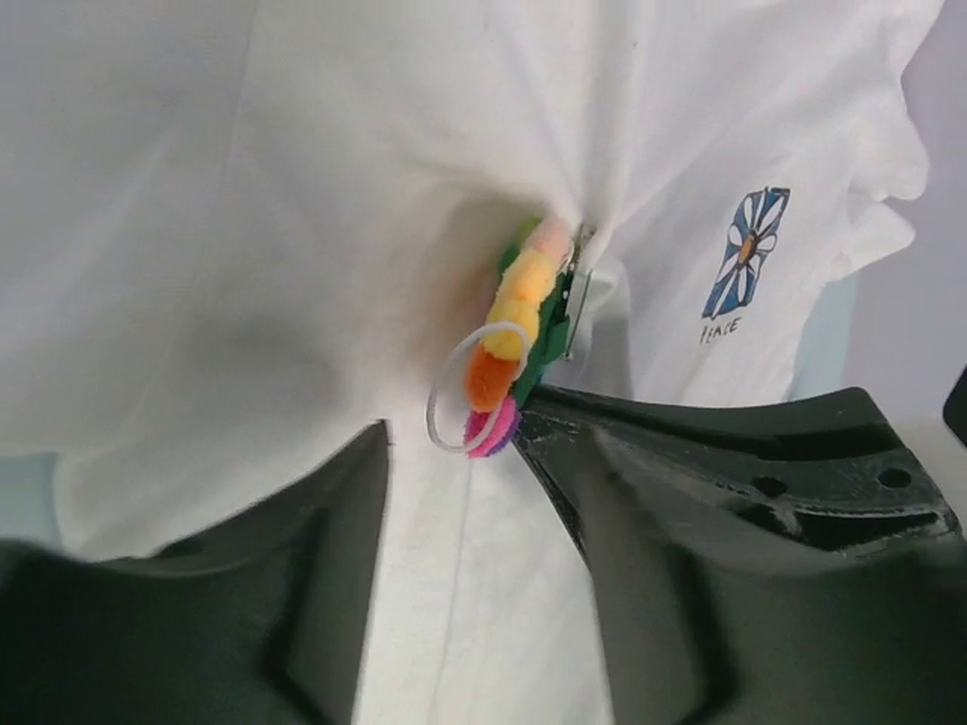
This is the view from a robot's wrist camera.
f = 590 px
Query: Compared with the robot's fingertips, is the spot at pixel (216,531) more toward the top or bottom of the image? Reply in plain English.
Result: The spot at pixel (216,531) is nearer the bottom of the image than the robot's fingertips.
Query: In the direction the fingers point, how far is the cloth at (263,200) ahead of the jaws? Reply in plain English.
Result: About 0.018 m along the axis.
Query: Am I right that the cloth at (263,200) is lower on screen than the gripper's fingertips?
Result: No.
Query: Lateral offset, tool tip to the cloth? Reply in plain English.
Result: My estimate is 0.042 m to the left.
